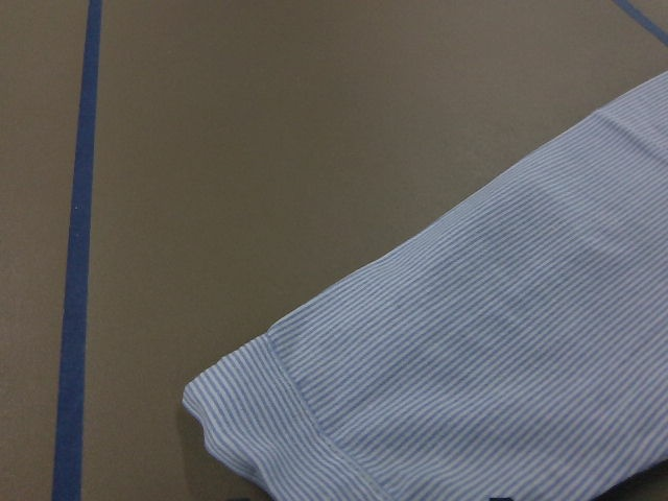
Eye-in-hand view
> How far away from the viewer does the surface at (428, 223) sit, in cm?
Approximately 24.4 centimeters.
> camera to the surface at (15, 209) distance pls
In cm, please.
That's 24.5 centimeters.
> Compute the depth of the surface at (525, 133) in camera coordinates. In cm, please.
The surface at (525, 133) sits about 28.6 centimeters away.
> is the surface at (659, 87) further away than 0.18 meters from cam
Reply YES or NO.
YES
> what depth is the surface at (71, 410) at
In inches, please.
Maybe 7.4 inches.
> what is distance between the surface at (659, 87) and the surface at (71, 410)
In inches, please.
It's about 14.7 inches.
